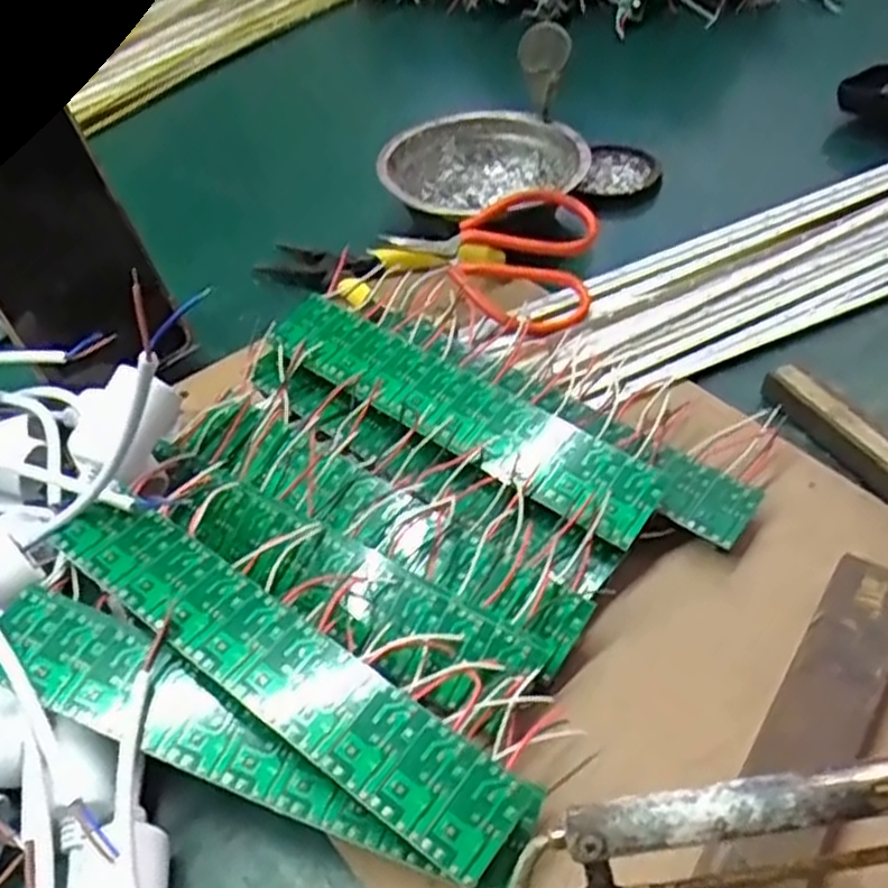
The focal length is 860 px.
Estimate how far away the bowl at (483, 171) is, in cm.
54.7
